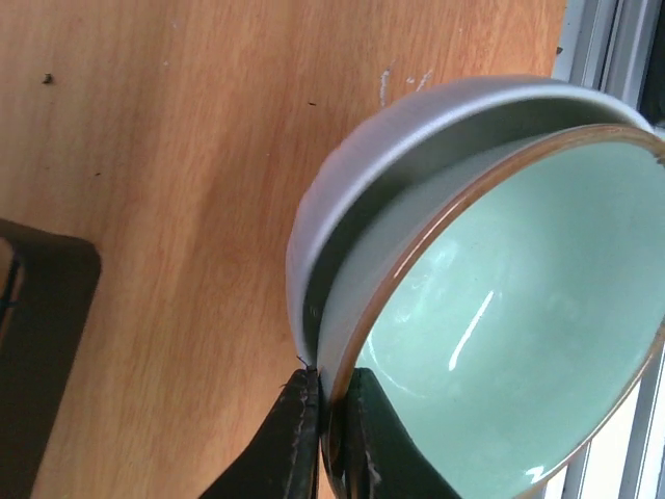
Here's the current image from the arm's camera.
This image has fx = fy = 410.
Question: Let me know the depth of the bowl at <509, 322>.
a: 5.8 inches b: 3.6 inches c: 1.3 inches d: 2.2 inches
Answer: a

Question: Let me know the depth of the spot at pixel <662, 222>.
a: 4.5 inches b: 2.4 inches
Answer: a

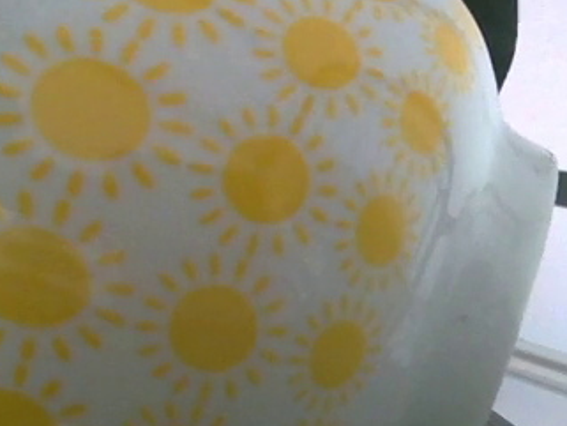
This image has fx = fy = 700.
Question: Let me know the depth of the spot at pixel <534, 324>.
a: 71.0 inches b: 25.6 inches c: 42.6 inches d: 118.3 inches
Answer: b

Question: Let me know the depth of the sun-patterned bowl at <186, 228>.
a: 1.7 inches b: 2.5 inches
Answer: b

